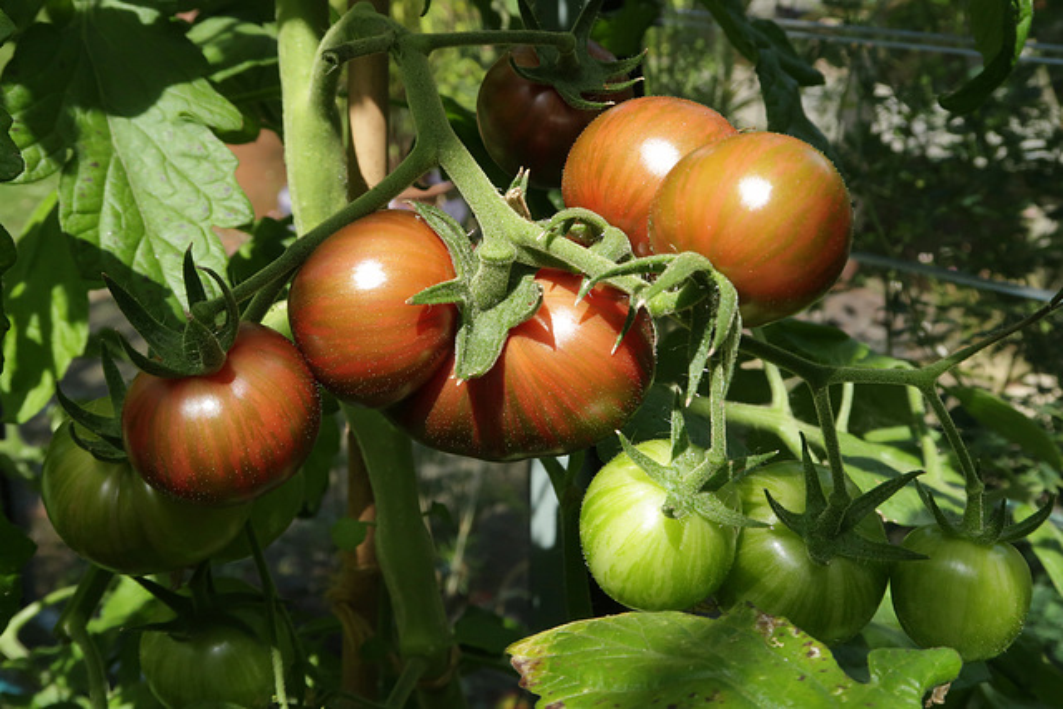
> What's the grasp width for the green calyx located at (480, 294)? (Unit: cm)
3.4 cm.
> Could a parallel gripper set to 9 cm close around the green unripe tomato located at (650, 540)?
Yes.
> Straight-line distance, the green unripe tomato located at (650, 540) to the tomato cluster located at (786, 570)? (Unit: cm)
4.2 cm.
